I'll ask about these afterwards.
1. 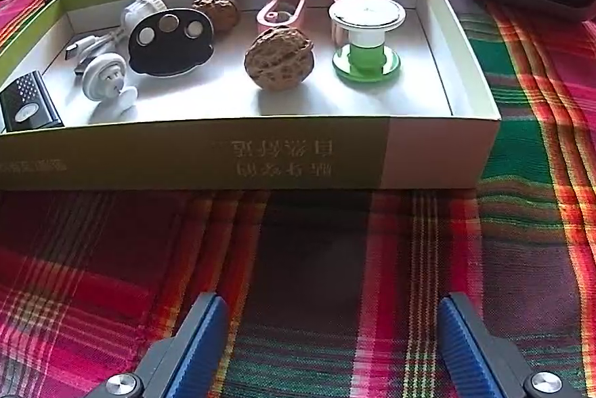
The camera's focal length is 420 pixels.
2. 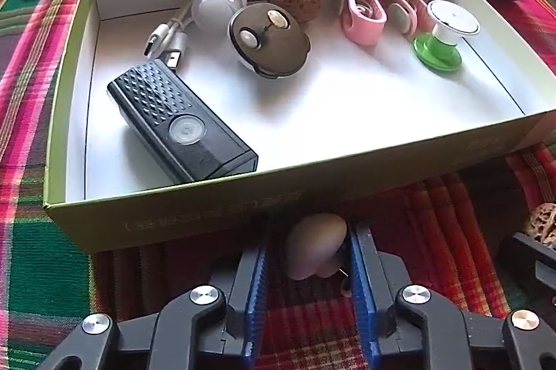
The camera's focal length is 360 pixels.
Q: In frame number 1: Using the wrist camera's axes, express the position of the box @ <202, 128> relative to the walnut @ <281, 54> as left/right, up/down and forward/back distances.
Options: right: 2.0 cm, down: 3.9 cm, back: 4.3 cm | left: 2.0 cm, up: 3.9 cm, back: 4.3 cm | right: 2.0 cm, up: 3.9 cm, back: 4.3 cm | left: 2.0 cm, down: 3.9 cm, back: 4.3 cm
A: left: 2.0 cm, down: 3.9 cm, back: 4.3 cm
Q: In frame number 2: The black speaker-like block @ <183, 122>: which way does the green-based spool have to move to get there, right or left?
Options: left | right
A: left
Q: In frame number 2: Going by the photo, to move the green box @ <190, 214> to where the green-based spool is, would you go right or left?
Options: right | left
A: right
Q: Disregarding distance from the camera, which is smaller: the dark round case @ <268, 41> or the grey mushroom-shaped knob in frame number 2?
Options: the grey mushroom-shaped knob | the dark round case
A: the grey mushroom-shaped knob
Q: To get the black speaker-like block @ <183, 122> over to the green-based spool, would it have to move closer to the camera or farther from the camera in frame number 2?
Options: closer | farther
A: farther
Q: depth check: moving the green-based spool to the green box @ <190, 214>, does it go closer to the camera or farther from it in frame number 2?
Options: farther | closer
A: closer
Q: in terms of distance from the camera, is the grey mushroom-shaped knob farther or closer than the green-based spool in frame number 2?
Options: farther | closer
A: closer
